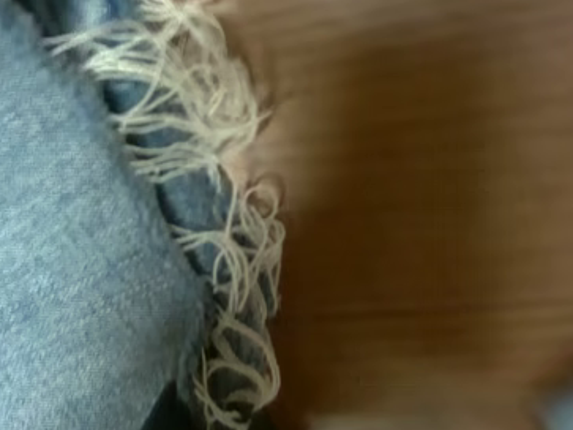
the surface at (344, 217) depth from viewpoint (inches)	3.4
range to the surface at (384, 33) (inches)	3.1
the surface at (516, 185) depth (inches)	3.3
the surface at (535, 386) camera distance (inches)	3.6
the surface at (569, 27) depth estimate (inches)	3.1
the surface at (182, 108) depth (inches)	3.4
d(the surface at (182, 108), the surface at (174, 321)) (inches)	1.5
